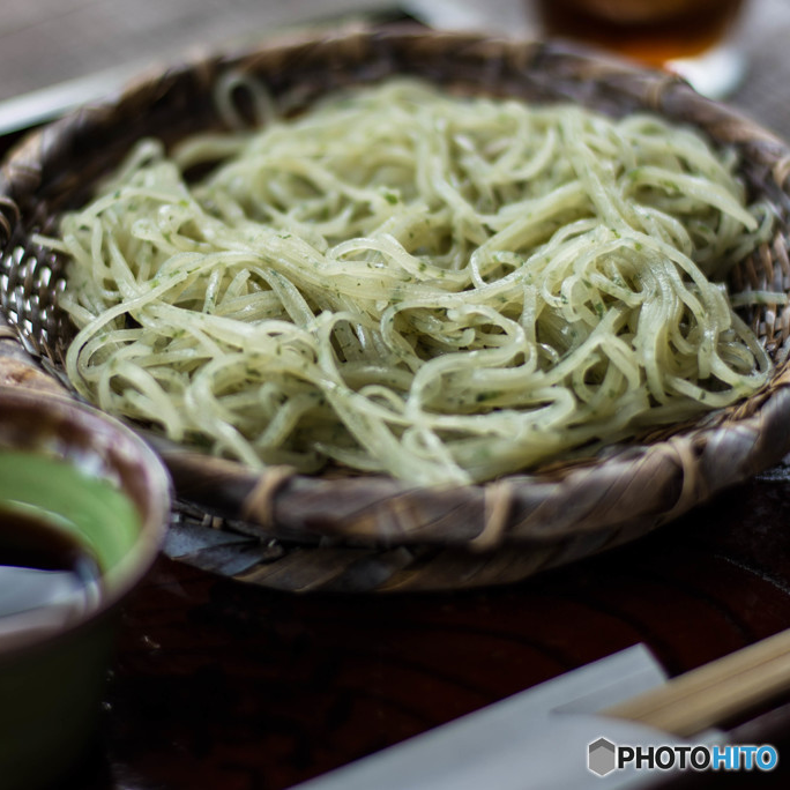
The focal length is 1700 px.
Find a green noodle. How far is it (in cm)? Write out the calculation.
Pixel: (411, 288)
Opposite edges: (62, 299), (767, 235)
Size in pixels = sqrt((767 - 62)^2 + (299 - 235)^2) = 708 px
True size ≈ 18.0 cm
Depth = focal length * true size / size in pixels = 1700 * 18.0 / 708 = 43.2 cm
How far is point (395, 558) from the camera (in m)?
0.390
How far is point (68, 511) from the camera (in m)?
0.357
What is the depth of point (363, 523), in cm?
35.2
